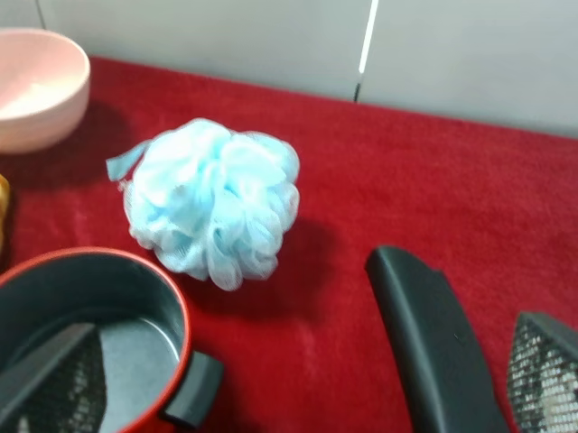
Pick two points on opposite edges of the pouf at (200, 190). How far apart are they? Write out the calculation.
True size ≈ 12.6 cm
Opposite edges: (171, 271), (224, 126)
Size in pixels = √((224 - 171)² + (271 - 126)²) = 154 px
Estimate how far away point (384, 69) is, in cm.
65.3
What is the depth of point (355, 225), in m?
0.53
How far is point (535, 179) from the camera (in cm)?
59.5
